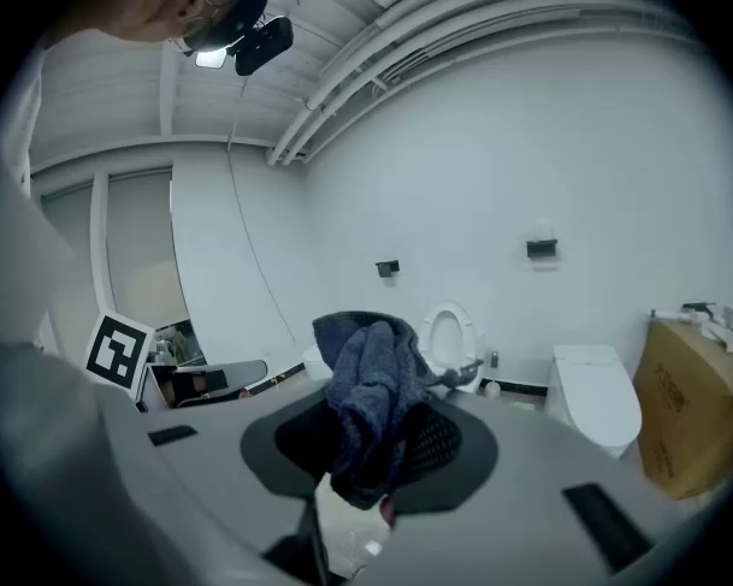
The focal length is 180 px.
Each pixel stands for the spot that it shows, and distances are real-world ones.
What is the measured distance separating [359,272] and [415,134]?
1353 millimetres

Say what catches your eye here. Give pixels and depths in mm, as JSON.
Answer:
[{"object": "crumpled dark blue terry cloth", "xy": [370, 391], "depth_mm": 77}]

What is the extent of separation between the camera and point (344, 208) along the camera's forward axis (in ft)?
5.890

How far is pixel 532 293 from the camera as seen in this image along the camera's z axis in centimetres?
89.2

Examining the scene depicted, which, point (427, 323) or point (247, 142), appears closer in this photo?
point (427, 323)

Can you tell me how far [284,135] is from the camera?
141.5 cm

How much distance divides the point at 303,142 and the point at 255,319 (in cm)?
199.0

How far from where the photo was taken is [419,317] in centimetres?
151.5

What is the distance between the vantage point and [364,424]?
0.072 meters

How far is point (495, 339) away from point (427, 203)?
1107 mm

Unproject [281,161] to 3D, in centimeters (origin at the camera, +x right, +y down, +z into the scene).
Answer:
(-111.0, -168.9, 191.4)

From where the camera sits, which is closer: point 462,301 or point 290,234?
point 462,301

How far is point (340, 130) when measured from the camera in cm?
149.5

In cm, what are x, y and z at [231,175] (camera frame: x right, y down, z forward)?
(-151.1, -130.9, 154.0)

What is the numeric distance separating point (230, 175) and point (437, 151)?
6.903 ft

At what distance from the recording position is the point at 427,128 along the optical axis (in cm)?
102.7

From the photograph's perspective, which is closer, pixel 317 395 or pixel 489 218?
pixel 317 395

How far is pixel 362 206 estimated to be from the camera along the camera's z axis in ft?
5.366
